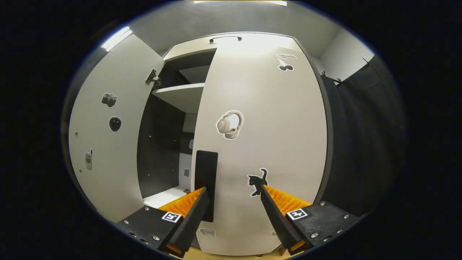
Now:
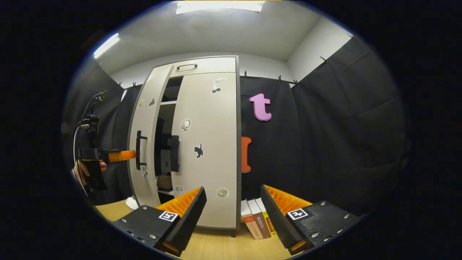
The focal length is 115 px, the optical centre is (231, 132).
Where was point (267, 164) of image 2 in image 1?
hidden
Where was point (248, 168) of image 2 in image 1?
hidden
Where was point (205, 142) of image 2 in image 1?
[275, 167]
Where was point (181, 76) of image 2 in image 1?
[213, 49]
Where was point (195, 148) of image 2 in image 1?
[252, 177]
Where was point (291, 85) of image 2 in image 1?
[335, 83]
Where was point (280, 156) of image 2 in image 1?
hidden
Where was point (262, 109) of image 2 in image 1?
hidden
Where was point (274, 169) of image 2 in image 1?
hidden
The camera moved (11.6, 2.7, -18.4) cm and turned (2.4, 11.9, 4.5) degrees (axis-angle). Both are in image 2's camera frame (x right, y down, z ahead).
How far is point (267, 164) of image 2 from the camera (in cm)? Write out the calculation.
Same point in image 1: hidden, so can't triangulate
Estimated depth ≈ 79.4 cm
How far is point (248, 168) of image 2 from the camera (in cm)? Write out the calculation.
Same point in image 1: hidden, so can't triangulate
Estimated depth ≈ 79.9 cm
